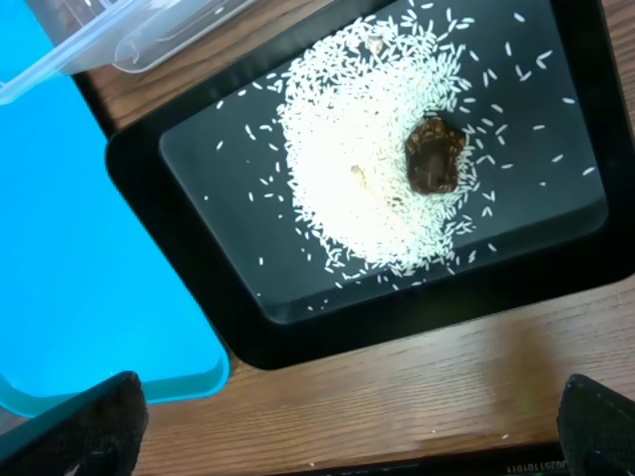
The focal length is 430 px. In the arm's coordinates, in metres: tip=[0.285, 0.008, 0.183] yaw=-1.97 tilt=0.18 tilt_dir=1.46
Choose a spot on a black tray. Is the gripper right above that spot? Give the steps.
Black tray: at (571, 234)
Spot straight below the gripper: (406, 160)
Gap right in the picture ≈ 0.102 m
Gap up in the picture ≈ -0.044 m
Picture right, in the arm's axes = (cos(yaw), sin(yaw)) = (cos(-1.97), sin(-1.97)) = (-0.389, -0.921)
Picture up, in the arm's axes = (-sin(yaw), cos(yaw)) = (0.921, -0.389)
Move = gap right × picture right + gap up × picture up = 0.102 × (-0.389, -0.921) + (-0.044) × (0.921, -0.389) = (-0.080, -0.077) m
New position = tip + move = (0.285, 0.008) + (-0.080, -0.077) = (0.205, -0.069) m
Length of the move = √((-0.080)² + (-0.077)²) = 0.111 m
Lined up (within 0.02 m)? 0.111 ≥ 0.02, so no
